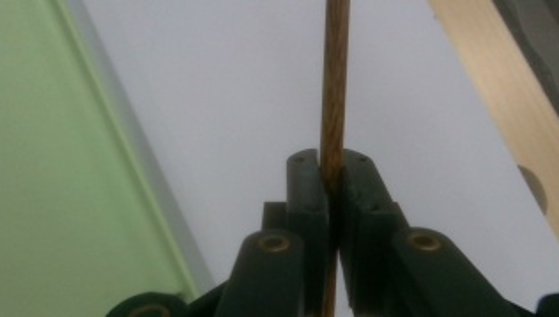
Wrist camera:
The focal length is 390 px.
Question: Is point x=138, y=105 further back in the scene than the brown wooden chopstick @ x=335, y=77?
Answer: Yes.

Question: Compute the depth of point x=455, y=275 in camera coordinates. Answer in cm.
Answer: 6.0 cm.

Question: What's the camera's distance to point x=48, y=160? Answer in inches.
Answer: 7.0 in.

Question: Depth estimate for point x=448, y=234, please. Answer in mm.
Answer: 231 mm.

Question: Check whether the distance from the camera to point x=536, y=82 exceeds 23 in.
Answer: No.

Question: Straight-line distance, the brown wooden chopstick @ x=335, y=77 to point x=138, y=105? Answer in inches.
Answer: 5.6 in.

